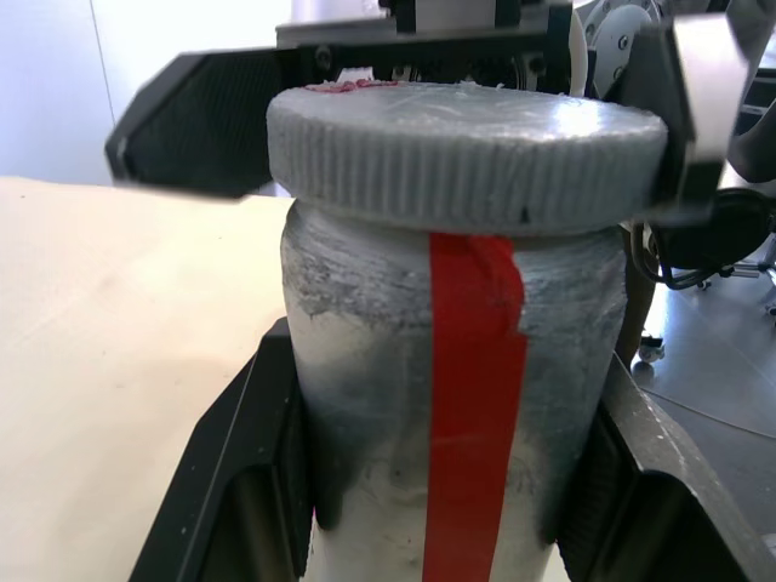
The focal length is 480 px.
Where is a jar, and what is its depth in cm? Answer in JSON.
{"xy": [455, 435], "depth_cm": 5.9}
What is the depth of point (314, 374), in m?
0.063
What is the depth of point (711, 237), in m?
0.298
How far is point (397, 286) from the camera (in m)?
0.054
